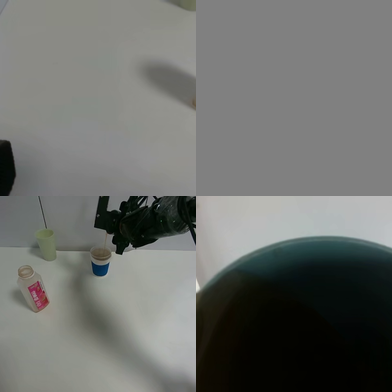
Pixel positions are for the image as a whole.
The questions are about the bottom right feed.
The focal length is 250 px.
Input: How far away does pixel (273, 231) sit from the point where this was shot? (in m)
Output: Roughly 0.246 m.
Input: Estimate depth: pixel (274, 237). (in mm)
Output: Roughly 247 mm.
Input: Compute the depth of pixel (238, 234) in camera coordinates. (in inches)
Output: Roughly 9.9 in.
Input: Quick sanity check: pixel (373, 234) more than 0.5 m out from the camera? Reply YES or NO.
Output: NO.
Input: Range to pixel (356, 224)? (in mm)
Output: Roughly 232 mm.
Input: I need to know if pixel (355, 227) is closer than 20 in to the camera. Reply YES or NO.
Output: YES.
